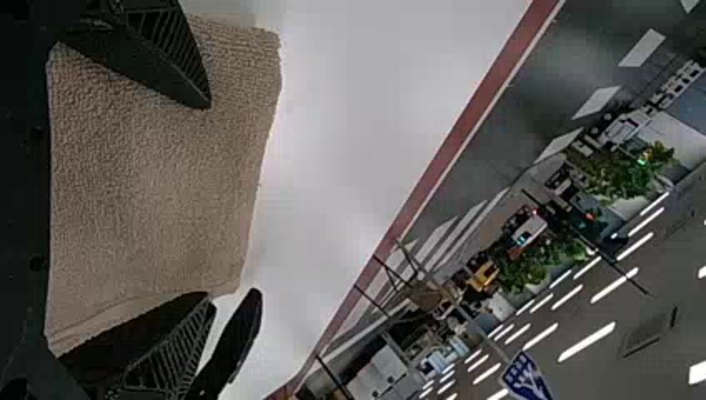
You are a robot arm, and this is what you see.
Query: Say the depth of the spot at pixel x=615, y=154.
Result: 7.944 m.
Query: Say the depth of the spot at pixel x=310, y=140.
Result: 0.286 m.
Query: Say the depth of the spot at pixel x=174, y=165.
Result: 0.218 m.
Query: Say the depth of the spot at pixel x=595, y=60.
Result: 4.122 m.
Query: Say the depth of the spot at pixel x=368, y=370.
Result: 8.186 m.
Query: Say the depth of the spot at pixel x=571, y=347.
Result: 5.901 m.
